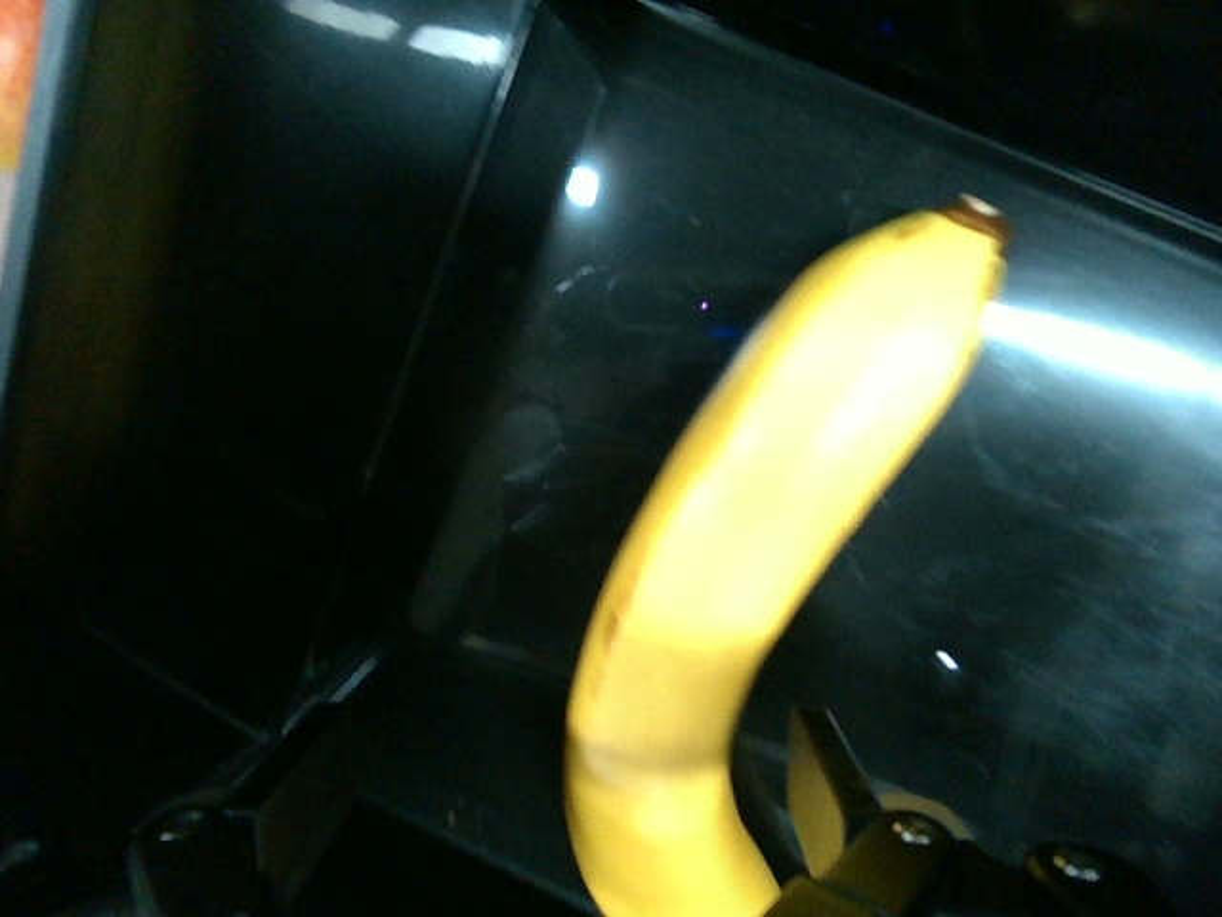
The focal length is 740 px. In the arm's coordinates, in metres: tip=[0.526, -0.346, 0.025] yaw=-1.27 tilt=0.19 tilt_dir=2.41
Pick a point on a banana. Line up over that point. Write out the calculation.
Banana: at (764, 553)
Going straight down, the gripper lands at: (570, 746)
Offset right in the picture ≈ 0.041 m
Offset up in the picture ≈ 0.051 m
Picture right, in the arm's axes = (cos(yaw), sin(yaw)) = (cos(-1.27), sin(-1.27)) = (0.296, -0.955)
Picture up, in the arm's axes = (-sin(yaw), cos(yaw)) = (0.955, 0.296)
Move = offset right × picture right + offset up × picture up = 0.041 × (0.296, -0.955) + 0.051 × (0.955, 0.296) = (0.061, -0.024) m
Goal = tip + move = (0.526, -0.346) + (0.061, -0.024) = (0.587, -0.370) m
Length of the move = √(0.061² + (-0.024)²) = 0.066 m
Already lined up (within 0.02 m)? 0.066 ≥ 0.02, so no
